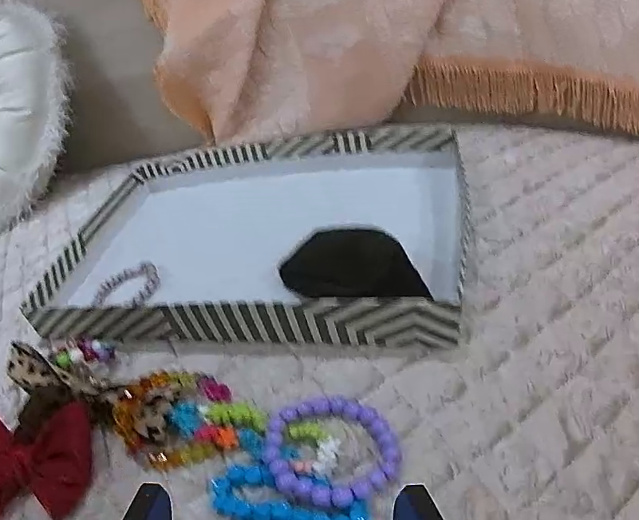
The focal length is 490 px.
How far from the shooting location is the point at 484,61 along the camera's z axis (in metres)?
0.453

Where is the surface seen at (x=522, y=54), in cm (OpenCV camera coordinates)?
(20.3, -21.6, 44.0)

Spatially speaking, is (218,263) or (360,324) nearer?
(360,324)

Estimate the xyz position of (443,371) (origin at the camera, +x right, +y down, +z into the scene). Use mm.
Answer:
(69, 59, 258)

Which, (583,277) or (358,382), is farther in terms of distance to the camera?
(583,277)

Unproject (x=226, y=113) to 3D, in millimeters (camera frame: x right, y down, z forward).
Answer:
(-107, -181, 575)

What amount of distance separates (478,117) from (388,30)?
131 mm

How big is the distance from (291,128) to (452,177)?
21.5 centimetres

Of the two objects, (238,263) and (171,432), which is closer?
(171,432)

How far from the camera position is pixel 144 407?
0.832 ft

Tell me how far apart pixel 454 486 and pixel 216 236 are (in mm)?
288

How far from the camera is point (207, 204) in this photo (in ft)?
1.536

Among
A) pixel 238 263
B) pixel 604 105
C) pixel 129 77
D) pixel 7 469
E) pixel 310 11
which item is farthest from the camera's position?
pixel 129 77

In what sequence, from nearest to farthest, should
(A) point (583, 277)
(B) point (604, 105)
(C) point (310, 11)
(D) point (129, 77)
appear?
1. (A) point (583, 277)
2. (B) point (604, 105)
3. (C) point (310, 11)
4. (D) point (129, 77)

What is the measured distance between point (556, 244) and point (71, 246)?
39.8cm

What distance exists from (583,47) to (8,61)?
0.681 m

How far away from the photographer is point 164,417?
0.246 meters

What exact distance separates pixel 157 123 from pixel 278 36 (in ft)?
0.783

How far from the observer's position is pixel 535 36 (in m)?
0.426

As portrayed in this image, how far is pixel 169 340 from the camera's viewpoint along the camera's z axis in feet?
1.058

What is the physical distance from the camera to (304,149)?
1.517 feet

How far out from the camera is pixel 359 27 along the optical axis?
18.69 inches

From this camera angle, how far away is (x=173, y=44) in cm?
52.2
